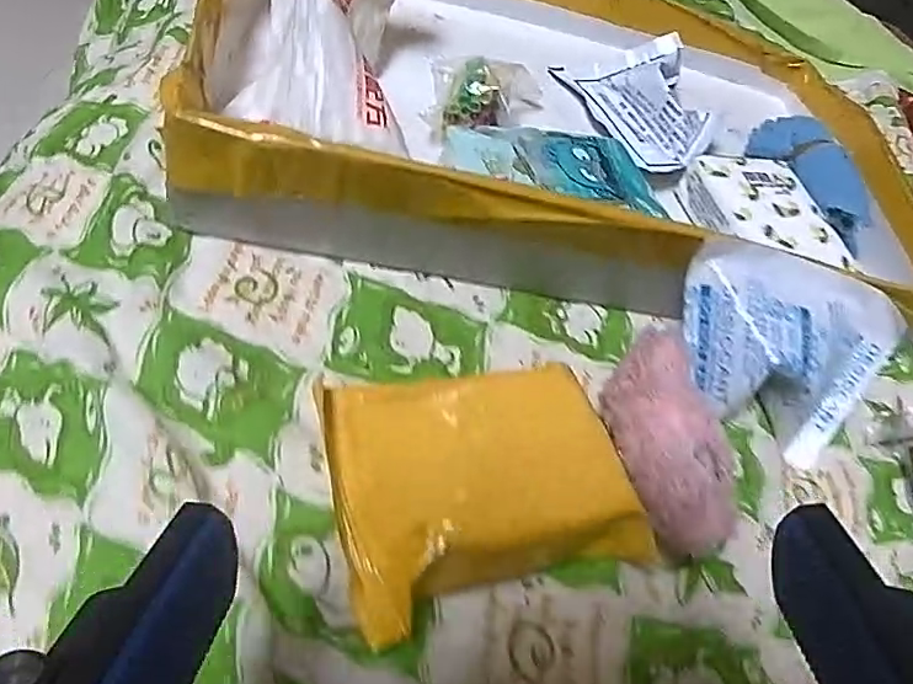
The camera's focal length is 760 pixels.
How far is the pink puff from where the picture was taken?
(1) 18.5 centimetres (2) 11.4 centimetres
(1) 18.5 centimetres
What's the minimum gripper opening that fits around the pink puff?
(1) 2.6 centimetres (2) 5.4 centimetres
(1) 2.6 centimetres
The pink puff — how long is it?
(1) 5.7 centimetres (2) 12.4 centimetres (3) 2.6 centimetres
(1) 5.7 centimetres
